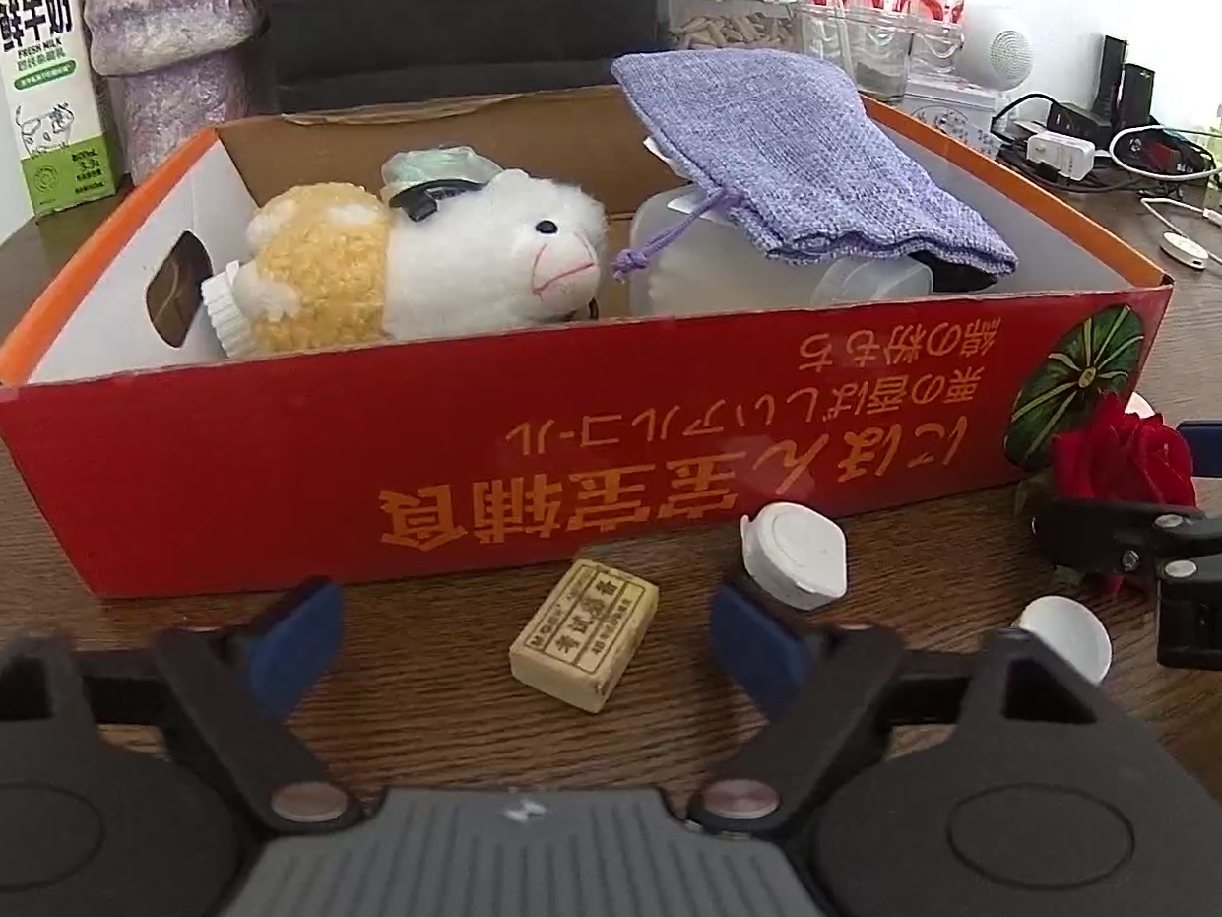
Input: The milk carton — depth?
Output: 41.7 cm
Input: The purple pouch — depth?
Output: 19.9 cm
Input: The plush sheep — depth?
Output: 21.6 cm
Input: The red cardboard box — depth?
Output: 15.6 cm
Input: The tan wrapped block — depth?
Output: 15.0 cm
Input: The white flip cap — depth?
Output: 16.8 cm
